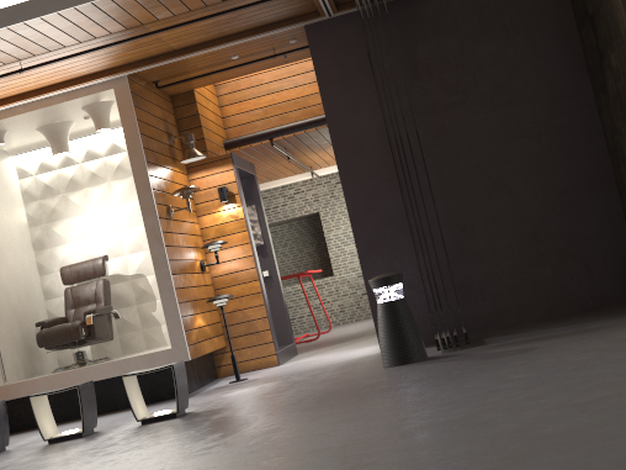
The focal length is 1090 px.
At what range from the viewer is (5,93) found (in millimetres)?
9736

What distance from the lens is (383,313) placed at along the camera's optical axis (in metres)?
8.36

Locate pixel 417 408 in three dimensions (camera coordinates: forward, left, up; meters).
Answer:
(5.54, -0.52, -0.87)

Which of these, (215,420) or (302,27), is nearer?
(215,420)

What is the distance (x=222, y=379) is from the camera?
11353 millimetres

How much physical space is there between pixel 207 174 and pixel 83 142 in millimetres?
1426

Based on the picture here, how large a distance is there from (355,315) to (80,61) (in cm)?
1072

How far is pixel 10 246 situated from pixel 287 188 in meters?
8.79

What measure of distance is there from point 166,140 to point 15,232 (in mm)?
1942

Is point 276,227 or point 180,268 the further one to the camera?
point 276,227

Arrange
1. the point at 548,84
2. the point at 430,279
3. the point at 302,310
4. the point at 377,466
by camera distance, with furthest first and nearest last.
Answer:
the point at 302,310
the point at 548,84
the point at 430,279
the point at 377,466

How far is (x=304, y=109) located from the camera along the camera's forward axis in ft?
42.4

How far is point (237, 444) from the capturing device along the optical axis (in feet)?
18.5

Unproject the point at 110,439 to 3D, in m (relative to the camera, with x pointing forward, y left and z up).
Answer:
(7.42, 1.40, -1.41)

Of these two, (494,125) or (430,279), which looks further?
(494,125)

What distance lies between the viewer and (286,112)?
42.6 feet

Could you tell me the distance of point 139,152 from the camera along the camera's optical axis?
9.94m

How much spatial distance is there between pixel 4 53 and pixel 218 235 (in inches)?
146

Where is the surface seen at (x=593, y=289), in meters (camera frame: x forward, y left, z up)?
(9.59, -2.38, -0.47)

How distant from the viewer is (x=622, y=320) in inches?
315

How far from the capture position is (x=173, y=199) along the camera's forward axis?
1068cm

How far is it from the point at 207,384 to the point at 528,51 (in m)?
4.46

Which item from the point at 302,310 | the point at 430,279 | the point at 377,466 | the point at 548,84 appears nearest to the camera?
the point at 377,466
